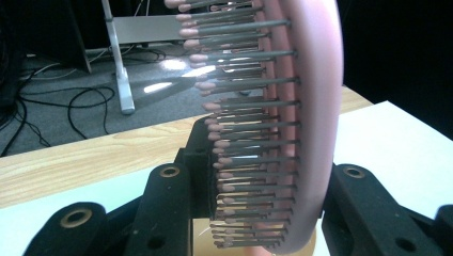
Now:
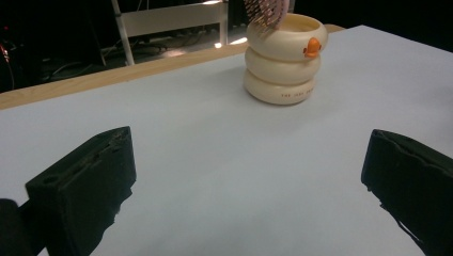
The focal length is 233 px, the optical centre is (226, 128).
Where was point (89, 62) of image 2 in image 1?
[74, 66]
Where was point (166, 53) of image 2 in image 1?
[163, 63]
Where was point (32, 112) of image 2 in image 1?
out of view
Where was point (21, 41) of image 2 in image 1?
[0, 35]
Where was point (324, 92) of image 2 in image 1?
out of view
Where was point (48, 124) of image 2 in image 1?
out of view
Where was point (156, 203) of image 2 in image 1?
out of view
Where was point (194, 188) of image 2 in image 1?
out of view
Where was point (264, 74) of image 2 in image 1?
out of view
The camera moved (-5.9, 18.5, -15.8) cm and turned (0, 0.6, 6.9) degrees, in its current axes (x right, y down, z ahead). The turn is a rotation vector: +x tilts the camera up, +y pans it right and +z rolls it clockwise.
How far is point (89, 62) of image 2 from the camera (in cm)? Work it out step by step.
Match in image 1: (74, 66)
Lens distortion: small
With the camera's turn undone = (74, 66) rotated by (0, -0.6, -6.9) degrees = (64, 85)
Parallax in x = 64 − 89 = -25 px
Pixels from centre = 64 − 226 = -162 px
Depth = (focal length × move right − pixels from centre × move ahead) / parallax = (233 × (-5.9) − (-162) × (-15.8)) / (-25) = (-1374.7 − 2559.6) / (-25) = -3934.3 / (-25) = 157.4 cm
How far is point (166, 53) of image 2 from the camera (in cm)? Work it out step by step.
Match in image 1: (163, 63)
Lens distortion: small
With the camera's turn undone = (163, 63) rotated by (0, -0.6, -6.9) degrees = (153, 71)
Parallax in y = 71 − 53 = 18 px
Pixels from centre = 71 − 128 = -57 px
Depth = (focal length × move down − pixels from centre × move ahead) / parallax = (233 × 18.5 − (-57) × (-15.8)) / 18 = (4310.5 − 900.6) / 18 = 3409.9 / 18 = 189.4 cm
